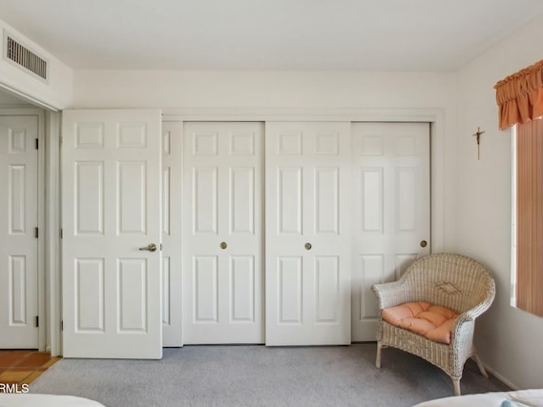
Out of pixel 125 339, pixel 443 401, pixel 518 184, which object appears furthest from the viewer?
pixel 125 339

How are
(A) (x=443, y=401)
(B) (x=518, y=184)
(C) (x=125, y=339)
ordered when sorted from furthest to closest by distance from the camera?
1. (C) (x=125, y=339)
2. (B) (x=518, y=184)
3. (A) (x=443, y=401)

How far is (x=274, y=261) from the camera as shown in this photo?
2648 mm

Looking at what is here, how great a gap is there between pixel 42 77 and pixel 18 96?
0.79ft

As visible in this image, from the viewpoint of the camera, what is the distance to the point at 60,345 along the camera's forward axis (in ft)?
8.05

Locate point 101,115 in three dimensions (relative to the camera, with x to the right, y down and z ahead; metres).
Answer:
(-1.39, -0.72, 2.40)

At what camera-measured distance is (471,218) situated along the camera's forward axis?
2.50 m

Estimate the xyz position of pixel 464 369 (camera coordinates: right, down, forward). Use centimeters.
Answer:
(148, 128, 232)

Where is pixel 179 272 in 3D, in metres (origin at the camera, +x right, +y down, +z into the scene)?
(-0.81, 0.61, 2.61)

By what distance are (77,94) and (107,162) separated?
0.71m

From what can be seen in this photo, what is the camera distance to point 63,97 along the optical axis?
95.6 inches

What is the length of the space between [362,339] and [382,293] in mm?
639

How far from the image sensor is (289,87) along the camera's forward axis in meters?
2.62

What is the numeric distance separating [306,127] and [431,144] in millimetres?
1162

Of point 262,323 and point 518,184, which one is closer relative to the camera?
point 518,184

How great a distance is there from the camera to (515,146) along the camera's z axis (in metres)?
2.11

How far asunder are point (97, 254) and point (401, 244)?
2.64 metres

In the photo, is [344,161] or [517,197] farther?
[344,161]

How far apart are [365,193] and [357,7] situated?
58.8 inches

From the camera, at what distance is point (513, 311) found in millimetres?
2111

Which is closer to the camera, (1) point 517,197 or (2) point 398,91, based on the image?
(1) point 517,197

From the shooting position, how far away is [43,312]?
2570mm

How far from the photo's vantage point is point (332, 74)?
2628 millimetres
